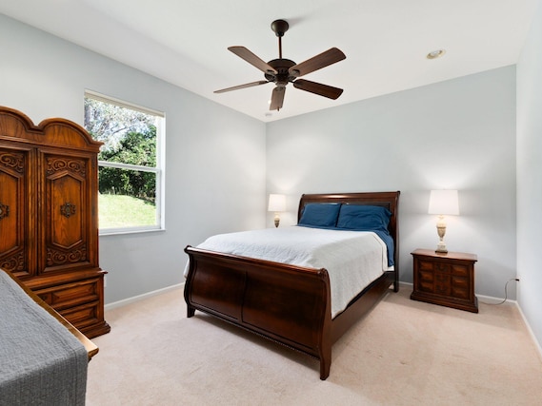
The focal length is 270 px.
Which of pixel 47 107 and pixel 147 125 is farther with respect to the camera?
pixel 147 125

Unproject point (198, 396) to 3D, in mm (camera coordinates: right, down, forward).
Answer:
(-440, 1186, 1670)

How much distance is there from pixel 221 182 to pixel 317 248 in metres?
2.64

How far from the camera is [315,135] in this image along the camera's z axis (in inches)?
180

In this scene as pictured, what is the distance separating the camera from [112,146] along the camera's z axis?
10.4 ft

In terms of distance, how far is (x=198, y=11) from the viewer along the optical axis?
2288mm

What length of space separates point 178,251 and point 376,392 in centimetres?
289

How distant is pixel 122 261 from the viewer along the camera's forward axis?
124 inches

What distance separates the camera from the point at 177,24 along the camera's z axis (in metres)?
2.45

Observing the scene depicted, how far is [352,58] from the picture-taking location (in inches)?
114

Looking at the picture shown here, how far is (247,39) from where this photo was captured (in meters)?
2.63

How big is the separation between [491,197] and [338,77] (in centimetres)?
234

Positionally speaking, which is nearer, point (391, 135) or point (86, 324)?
point (86, 324)

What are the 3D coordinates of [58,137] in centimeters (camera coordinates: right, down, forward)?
(-176, -55, 231)

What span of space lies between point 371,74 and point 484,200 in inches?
80.8

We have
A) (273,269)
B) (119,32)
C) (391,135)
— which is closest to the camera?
(273,269)

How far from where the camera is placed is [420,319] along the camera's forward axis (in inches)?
103

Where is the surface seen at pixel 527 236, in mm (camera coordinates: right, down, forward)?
(2399, 312, 2416)

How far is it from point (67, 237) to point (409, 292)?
3.80 metres

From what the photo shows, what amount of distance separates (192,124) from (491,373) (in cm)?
409

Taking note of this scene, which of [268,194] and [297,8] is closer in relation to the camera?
[297,8]

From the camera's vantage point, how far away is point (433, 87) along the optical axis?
11.4 ft

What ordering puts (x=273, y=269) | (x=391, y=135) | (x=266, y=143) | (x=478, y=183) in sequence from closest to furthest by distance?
(x=273, y=269) < (x=478, y=183) < (x=391, y=135) < (x=266, y=143)
